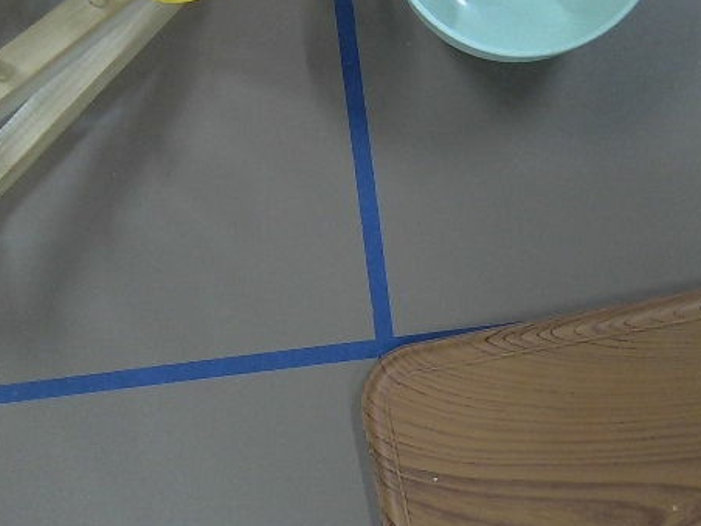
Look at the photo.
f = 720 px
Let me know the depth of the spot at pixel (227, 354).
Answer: The spot at pixel (227, 354) sits about 394 mm away.
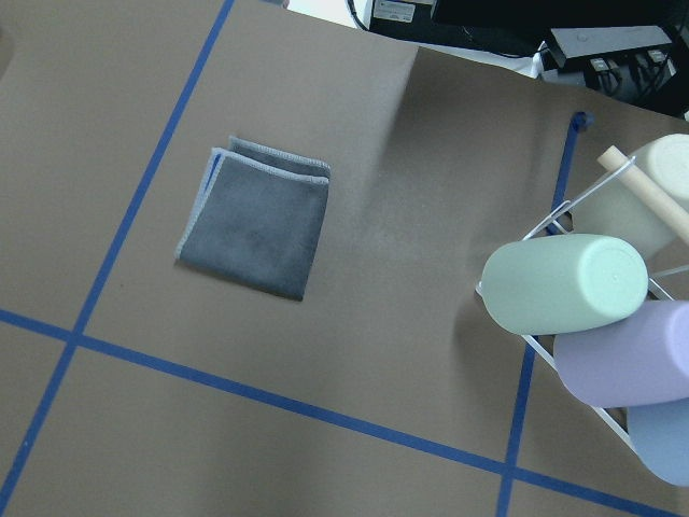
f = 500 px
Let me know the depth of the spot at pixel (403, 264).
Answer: The spot at pixel (403, 264) sits about 477 mm away.
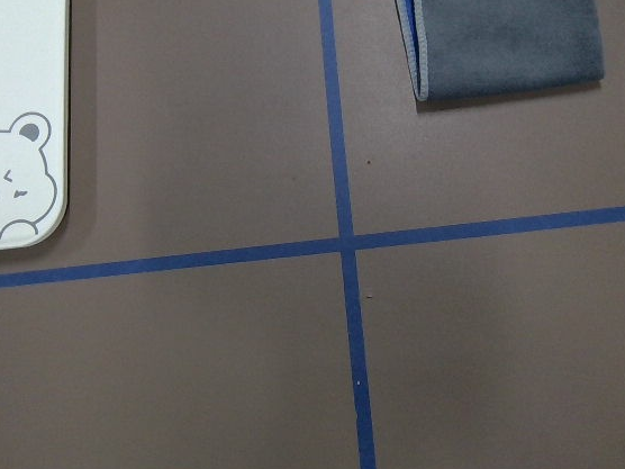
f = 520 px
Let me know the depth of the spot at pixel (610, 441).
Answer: The spot at pixel (610, 441) sits about 318 mm away.
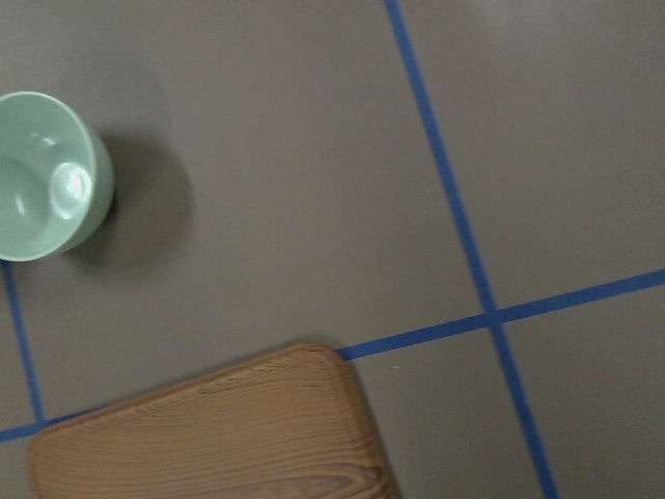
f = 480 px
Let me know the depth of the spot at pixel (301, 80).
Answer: The spot at pixel (301, 80) sits about 417 mm away.
